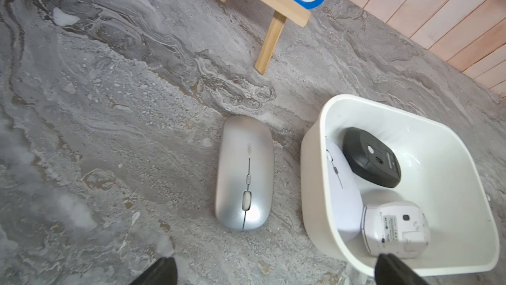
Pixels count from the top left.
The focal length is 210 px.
(1) How long is the silver mouse at x=244, y=175 in actual size?
Solution: ~107 millimeters
(2) Does the silver mouse at x=244, y=175 measure less than 30 millimeters from side to side?
Solution: no
(3) What's the distance from my viewpoint to the box at x=323, y=230?
Solution: ~182 millimeters
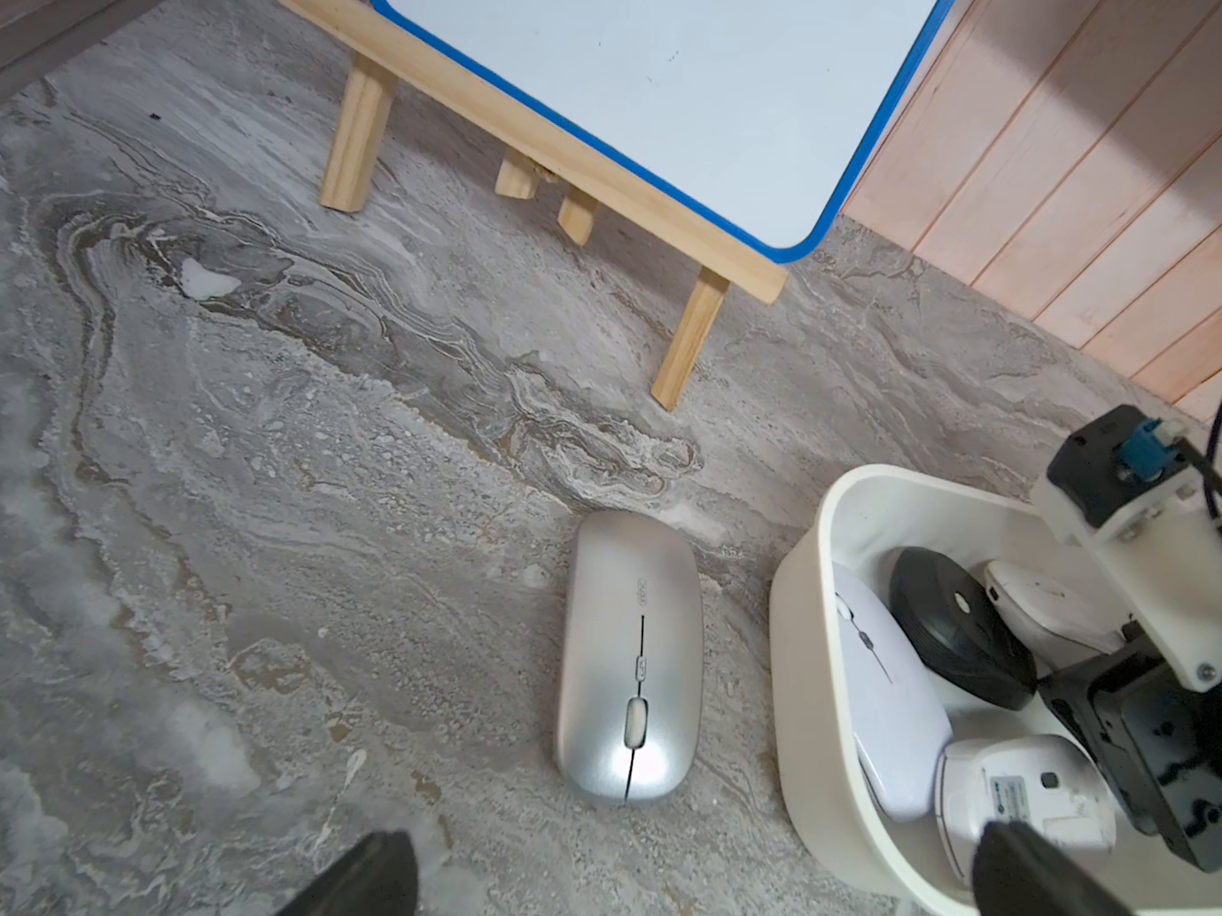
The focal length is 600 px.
(4) What's the distance from my viewpoint to the flat white mouse at x=891, y=703?
Solution: ~254 millimeters
